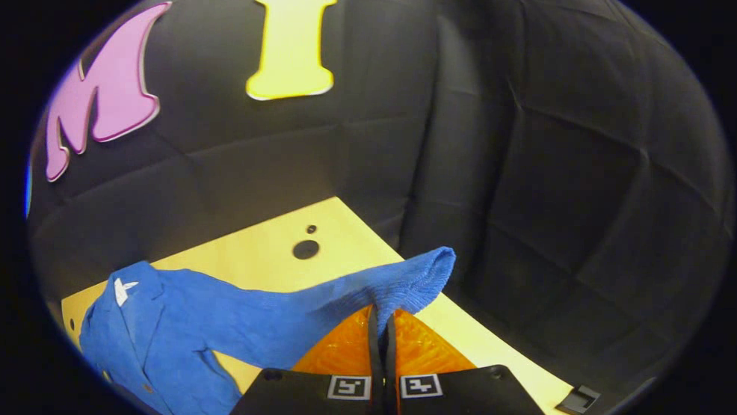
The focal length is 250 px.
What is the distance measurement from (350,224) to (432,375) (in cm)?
44.9

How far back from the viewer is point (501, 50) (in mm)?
414

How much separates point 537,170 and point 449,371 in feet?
1.881

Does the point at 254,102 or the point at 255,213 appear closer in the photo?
the point at 254,102

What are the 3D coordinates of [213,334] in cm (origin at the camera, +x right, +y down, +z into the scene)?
(-22.5, 20.2, 24.0)

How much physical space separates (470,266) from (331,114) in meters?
0.654

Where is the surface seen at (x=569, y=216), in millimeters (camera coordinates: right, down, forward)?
(475, 19, 419)

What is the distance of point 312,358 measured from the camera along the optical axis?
8.0 centimetres

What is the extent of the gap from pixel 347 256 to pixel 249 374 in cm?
28.4

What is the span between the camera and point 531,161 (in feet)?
1.551

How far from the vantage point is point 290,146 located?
45.3cm

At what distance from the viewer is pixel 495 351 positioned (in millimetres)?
229

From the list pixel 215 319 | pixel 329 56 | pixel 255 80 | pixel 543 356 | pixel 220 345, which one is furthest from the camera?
pixel 543 356

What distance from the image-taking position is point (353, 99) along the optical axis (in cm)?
46.5

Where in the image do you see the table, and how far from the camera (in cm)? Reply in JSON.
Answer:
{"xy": [257, 253], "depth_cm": 42.8}

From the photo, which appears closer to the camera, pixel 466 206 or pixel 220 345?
pixel 220 345

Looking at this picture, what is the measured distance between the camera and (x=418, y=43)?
0.453 m

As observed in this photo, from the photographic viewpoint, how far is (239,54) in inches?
11.02

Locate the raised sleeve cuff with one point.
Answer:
(421, 275)
